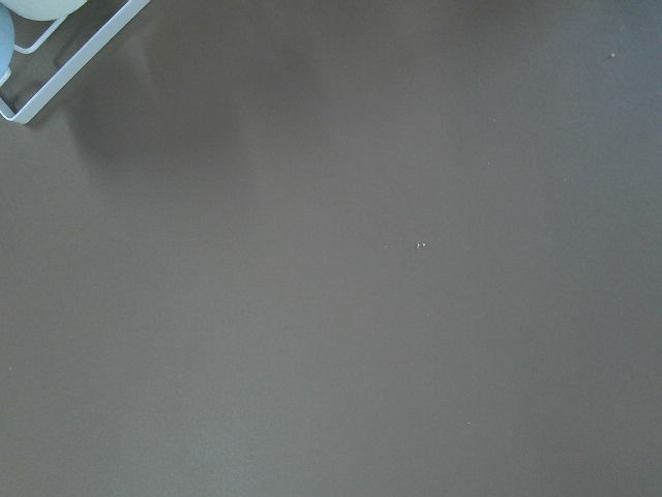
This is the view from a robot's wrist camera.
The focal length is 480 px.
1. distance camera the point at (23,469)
Roughly 0.372 m from the viewpoint.
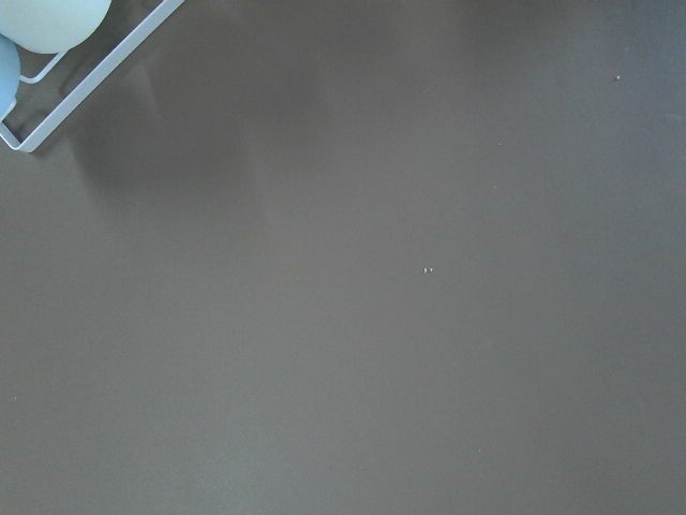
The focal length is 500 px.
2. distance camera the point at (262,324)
Roughly 0.356 m from the viewpoint.
